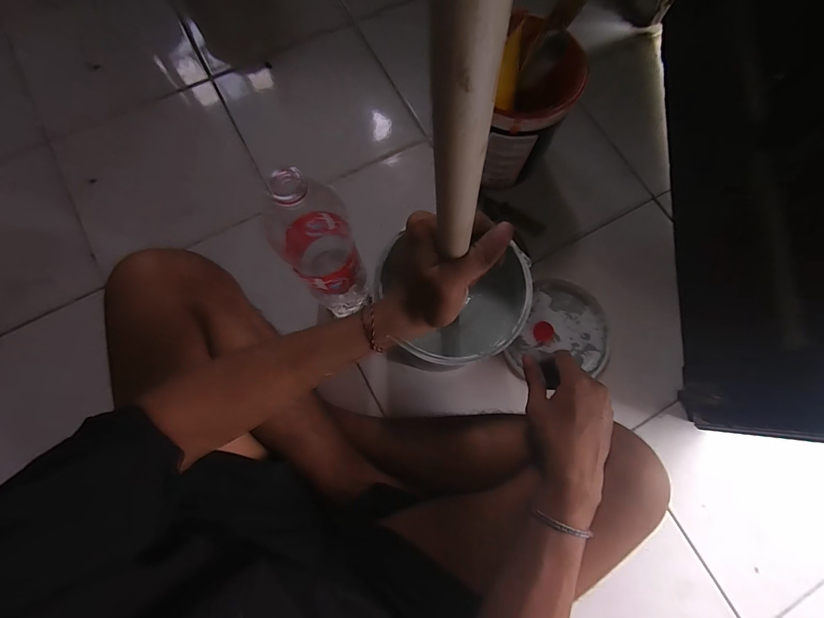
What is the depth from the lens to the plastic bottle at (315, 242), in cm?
44.2
